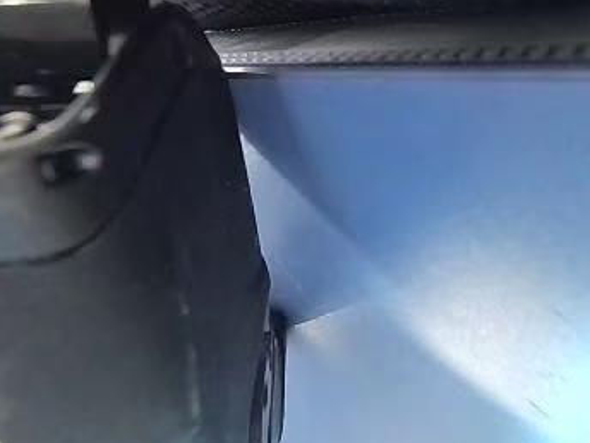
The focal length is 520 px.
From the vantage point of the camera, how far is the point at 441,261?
0.07 meters

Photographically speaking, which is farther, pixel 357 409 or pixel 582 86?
pixel 357 409

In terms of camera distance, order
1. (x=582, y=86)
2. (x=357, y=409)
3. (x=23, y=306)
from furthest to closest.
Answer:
(x=357, y=409) > (x=23, y=306) > (x=582, y=86)

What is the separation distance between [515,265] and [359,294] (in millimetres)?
33

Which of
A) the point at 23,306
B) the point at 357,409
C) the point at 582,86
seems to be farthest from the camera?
the point at 357,409

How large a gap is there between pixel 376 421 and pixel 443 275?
0.191 feet

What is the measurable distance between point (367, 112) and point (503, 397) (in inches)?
1.85

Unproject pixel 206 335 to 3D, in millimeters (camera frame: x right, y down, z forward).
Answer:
(-14, 18, 88)

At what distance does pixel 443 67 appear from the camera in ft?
0.18

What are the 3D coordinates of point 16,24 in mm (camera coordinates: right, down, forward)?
(-33, -23, 59)

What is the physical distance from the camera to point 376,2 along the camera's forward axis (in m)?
0.07

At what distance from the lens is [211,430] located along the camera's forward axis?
88 mm

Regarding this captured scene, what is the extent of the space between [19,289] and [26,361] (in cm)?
1.2

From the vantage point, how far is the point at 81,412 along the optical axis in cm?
7.8

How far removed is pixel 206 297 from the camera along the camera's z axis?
0.287 ft

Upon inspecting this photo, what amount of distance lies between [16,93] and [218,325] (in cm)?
4.9

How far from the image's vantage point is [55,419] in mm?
78

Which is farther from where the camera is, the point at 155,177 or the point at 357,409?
the point at 357,409

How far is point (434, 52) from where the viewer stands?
60 mm

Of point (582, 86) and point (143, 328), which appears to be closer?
point (582, 86)

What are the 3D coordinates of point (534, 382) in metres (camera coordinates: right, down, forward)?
(0.033, 0.022, 0.073)

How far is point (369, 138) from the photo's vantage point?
68mm

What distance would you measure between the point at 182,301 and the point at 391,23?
5.3 cm
